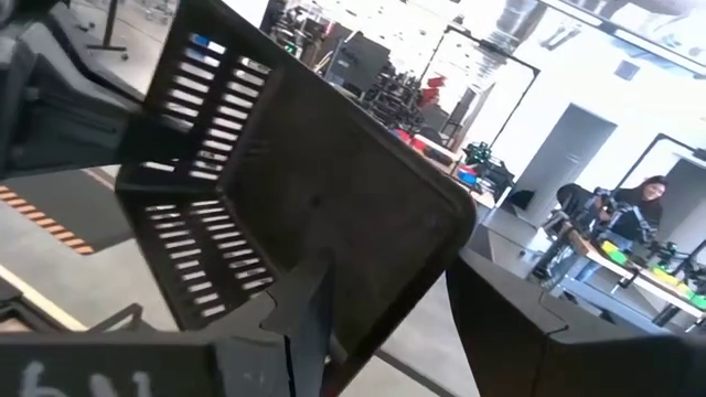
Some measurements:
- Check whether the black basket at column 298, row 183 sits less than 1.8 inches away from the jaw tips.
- No.
